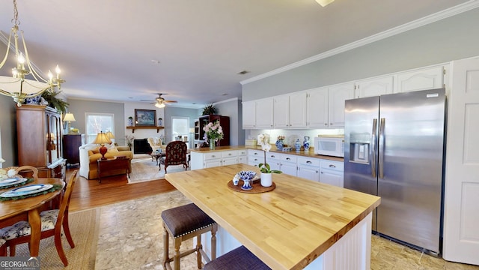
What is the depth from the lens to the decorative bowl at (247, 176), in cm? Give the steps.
Opposite edges: (236, 174), (256, 176)
Real size across the view ≈ 16.6 cm
Size in the image = √((256 − 236)² + (176 − 174)²) = 20 px
Focal length ≈ 180 px
Distance = focal length × real size / size in the image = 180 × 16.6 / 20 = 149.4 cm
